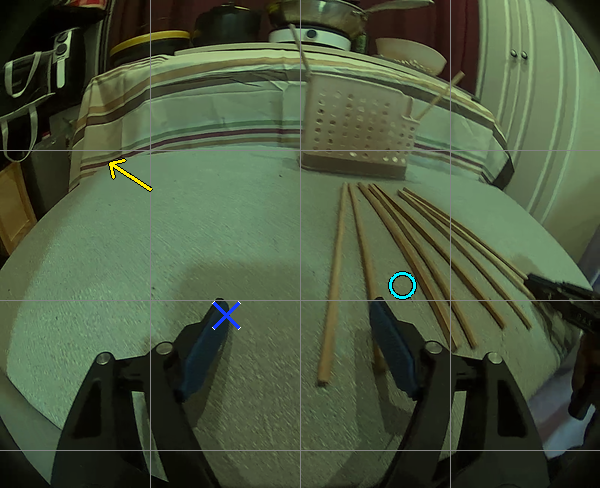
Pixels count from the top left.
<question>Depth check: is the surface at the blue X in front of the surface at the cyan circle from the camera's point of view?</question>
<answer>Yes.</answer>
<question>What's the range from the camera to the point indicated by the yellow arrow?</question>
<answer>The point indicated by the yellow arrow sits about 339 millimeters away.</answer>
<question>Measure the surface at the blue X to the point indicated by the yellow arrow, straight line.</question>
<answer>Best guess: 472 millimeters.</answer>
